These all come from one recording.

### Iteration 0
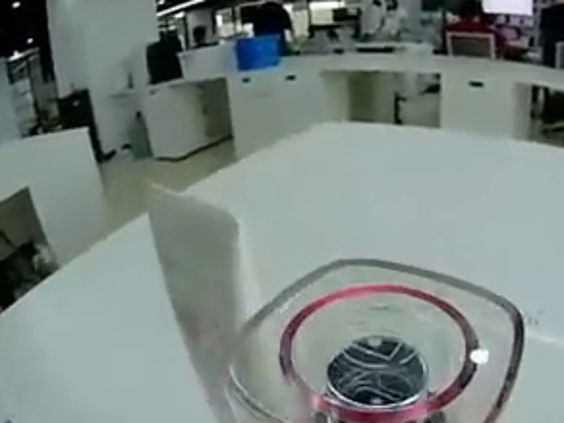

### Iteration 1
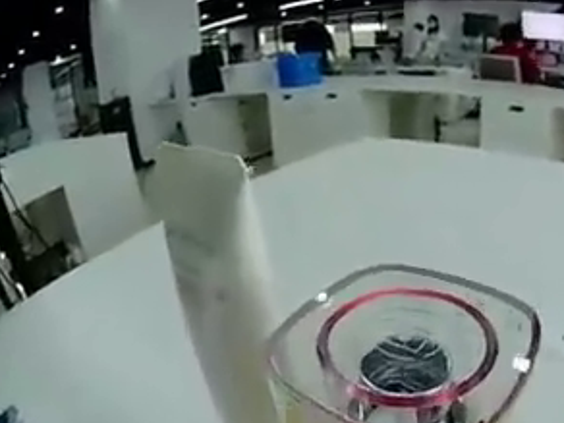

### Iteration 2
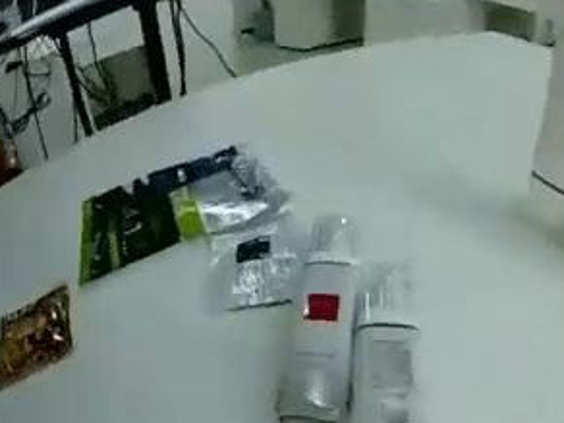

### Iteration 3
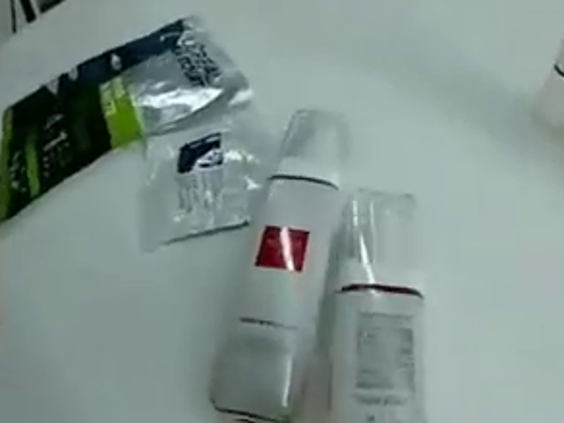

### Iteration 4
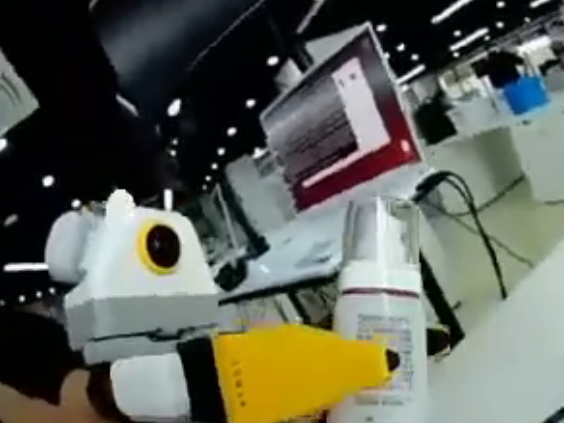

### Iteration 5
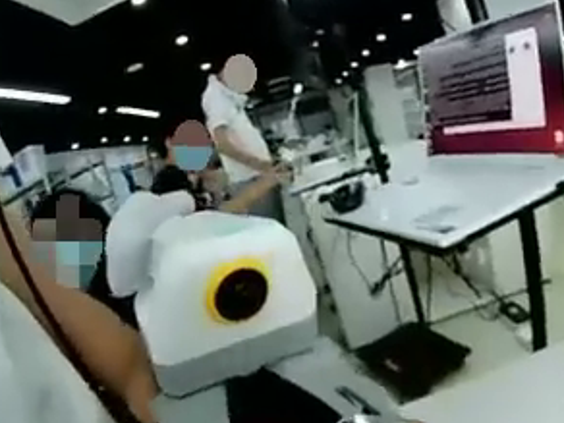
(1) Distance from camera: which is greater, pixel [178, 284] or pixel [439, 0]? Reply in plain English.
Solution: Comparing how far pixel [178, 284] and pixel [439, 0] are from the camera, the farther is pixel [439, 0].
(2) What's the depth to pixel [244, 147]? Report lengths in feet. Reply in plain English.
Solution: Pixel [244, 147] is at a depth of 7 feet.
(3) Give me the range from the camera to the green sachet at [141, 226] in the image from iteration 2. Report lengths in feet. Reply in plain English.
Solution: The distance from the camera to the green sachet at [141, 226] in the image from iteration 2 comes out to 1 foot.
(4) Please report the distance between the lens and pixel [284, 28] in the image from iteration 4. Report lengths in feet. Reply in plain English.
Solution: The depth of pixel [284, 28] in the image from iteration 4 is 2 feet.
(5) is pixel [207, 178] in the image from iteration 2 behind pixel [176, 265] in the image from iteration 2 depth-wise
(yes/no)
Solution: Yes
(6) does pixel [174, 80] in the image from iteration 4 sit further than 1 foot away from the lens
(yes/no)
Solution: Yes
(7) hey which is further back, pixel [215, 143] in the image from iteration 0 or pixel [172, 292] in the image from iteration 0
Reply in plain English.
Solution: Between pixel [215, 143] in the image from iteration 0 and pixel [172, 292] in the image from iteration 0, the greater distance from the camera belongs to pixel [215, 143] in the image from iteration 0.
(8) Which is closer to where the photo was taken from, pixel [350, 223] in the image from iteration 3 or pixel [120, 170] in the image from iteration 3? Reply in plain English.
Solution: Comparing pixel [350, 223] in the image from iteration 3 and pixel [120, 170] in the image from iteration 3, the smaller distance from the camera belongs to pixel [350, 223] in the image from iteration 3.
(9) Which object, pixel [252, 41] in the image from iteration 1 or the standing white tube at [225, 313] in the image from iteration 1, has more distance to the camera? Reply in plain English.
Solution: Of pixel [252, 41] in the image from iteration 1 and the standing white tube at [225, 313] in the image from iteration 1, the one with the larger depth is pixel [252, 41] in the image from iteration 1.
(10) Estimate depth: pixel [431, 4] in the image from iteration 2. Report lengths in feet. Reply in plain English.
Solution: The camera is separated from pixel [431, 4] in the image from iteration 2 by 8 feet.
